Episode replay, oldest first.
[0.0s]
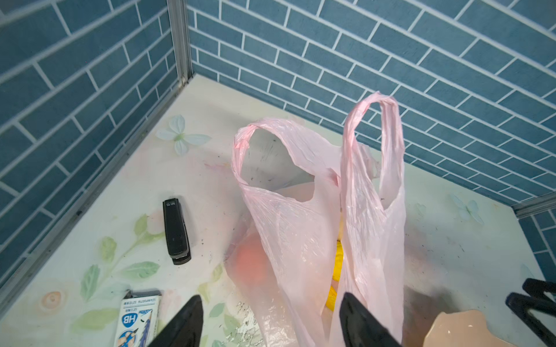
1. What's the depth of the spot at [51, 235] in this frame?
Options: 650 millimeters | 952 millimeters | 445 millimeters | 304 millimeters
304 millimeters
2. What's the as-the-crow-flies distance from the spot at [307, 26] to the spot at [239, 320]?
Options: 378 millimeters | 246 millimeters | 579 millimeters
579 millimeters
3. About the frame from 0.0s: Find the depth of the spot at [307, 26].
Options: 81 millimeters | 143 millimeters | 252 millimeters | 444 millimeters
444 millimeters
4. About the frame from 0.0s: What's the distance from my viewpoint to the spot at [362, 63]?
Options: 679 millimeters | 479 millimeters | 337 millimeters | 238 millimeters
479 millimeters
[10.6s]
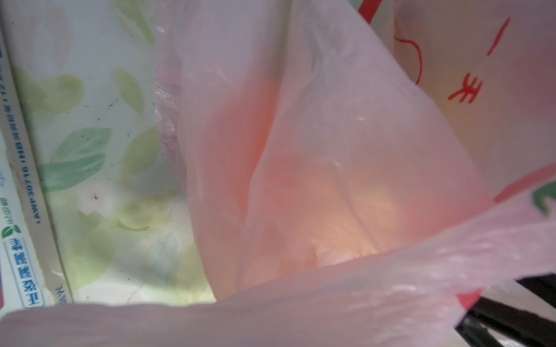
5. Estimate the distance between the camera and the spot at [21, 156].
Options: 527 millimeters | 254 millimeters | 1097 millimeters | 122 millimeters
122 millimeters
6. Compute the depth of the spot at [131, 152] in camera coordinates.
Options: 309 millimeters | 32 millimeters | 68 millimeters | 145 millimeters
145 millimeters
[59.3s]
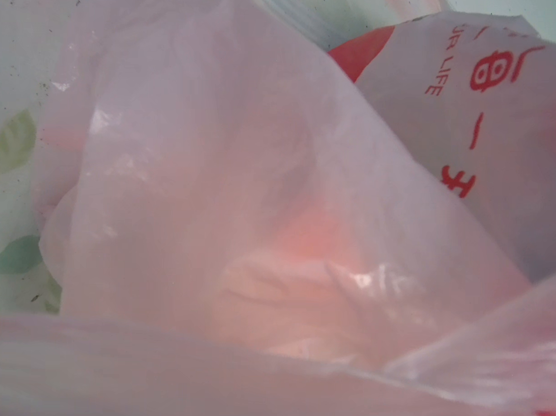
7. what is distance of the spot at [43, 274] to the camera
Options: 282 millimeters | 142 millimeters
142 millimeters
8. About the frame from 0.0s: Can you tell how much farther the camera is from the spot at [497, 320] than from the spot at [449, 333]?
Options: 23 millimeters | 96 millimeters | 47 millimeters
96 millimeters
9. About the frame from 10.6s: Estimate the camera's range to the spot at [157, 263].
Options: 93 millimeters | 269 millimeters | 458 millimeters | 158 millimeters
158 millimeters
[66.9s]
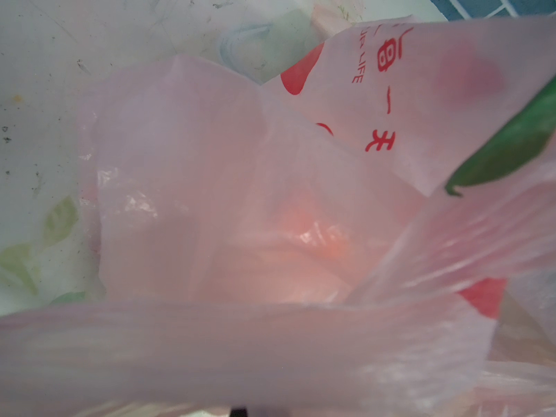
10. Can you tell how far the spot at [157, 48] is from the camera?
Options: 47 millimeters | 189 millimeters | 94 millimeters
189 millimeters
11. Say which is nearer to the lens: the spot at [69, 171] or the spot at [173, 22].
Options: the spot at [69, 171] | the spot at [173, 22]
the spot at [69, 171]
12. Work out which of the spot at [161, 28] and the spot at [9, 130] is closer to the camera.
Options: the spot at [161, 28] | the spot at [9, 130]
the spot at [9, 130]
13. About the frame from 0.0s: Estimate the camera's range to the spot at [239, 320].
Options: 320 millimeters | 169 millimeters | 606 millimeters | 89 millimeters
320 millimeters
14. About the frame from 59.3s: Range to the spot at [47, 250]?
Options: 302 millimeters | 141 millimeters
141 millimeters
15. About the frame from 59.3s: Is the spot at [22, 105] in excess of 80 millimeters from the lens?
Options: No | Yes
Yes
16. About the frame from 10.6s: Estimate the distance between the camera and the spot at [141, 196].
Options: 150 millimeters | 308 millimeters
150 millimeters
